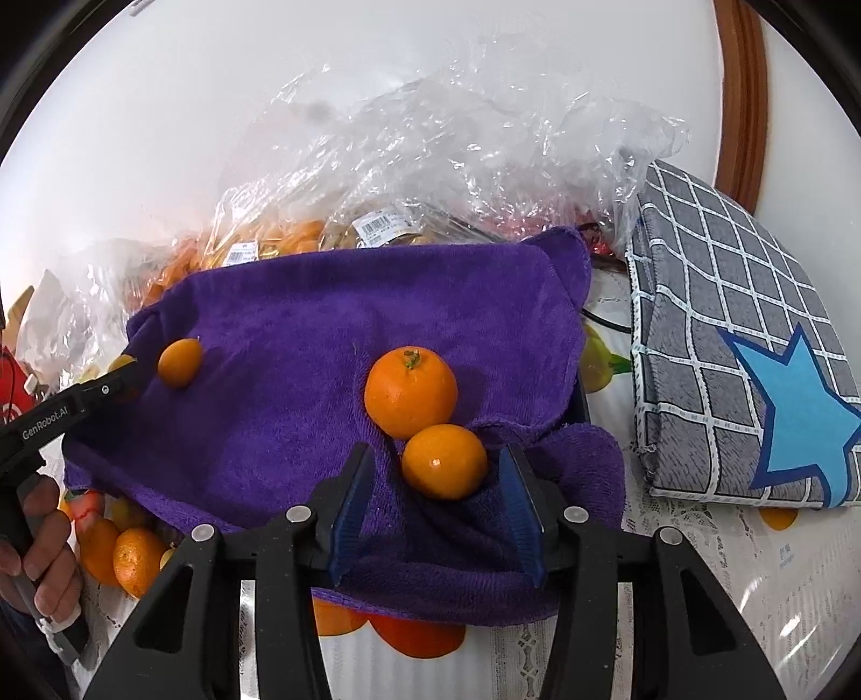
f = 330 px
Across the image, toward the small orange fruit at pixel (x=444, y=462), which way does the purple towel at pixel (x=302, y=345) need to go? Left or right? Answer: right
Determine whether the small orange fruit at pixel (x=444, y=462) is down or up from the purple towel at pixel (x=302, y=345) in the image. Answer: down
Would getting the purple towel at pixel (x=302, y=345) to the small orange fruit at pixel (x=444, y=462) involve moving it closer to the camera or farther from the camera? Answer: closer
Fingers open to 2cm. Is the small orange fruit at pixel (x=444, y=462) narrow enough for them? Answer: no
